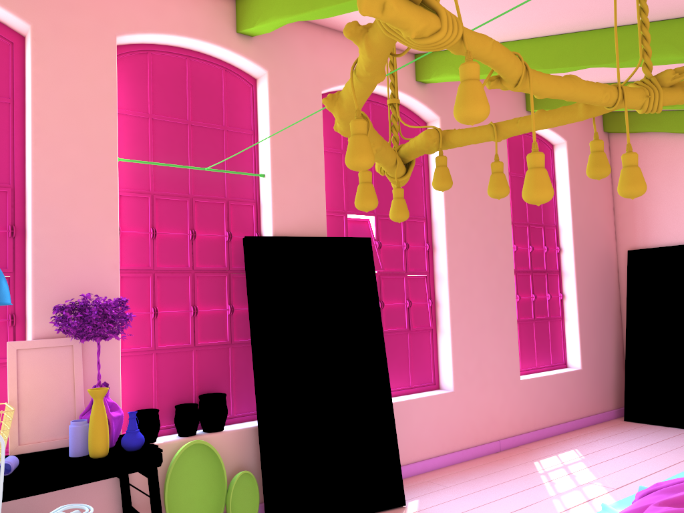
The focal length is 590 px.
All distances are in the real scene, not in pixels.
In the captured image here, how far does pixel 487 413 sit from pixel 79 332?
4254mm

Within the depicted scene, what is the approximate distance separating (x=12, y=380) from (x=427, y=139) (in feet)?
9.33

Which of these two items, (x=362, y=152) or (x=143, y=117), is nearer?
(x=362, y=152)

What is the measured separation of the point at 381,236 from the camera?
19.2 feet

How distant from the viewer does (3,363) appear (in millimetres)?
3815

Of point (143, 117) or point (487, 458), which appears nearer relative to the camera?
point (143, 117)

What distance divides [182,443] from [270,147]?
2.41m

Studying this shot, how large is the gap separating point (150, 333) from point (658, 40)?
13.7 feet

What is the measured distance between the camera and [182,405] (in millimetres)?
4458

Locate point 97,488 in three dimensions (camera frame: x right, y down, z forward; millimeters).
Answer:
(-1607, 1482, 3898)

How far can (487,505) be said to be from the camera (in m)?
4.68

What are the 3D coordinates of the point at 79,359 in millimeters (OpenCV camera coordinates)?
(-1686, 615, 3809)

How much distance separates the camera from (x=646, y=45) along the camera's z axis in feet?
8.01

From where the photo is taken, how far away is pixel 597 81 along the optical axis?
20.5 ft

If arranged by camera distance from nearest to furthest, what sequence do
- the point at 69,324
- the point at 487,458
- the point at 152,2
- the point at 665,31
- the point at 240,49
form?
1. the point at 69,324
2. the point at 665,31
3. the point at 152,2
4. the point at 240,49
5. the point at 487,458

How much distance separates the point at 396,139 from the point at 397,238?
280cm

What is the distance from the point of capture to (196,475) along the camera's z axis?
426 cm

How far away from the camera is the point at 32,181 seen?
3.81m

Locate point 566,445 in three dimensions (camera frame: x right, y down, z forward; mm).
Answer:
(2438, 1980, 6425)

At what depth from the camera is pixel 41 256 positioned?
3.80 m

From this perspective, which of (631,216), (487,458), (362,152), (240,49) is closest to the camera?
(362,152)

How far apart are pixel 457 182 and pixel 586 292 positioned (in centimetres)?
263

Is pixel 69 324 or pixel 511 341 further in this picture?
pixel 511 341
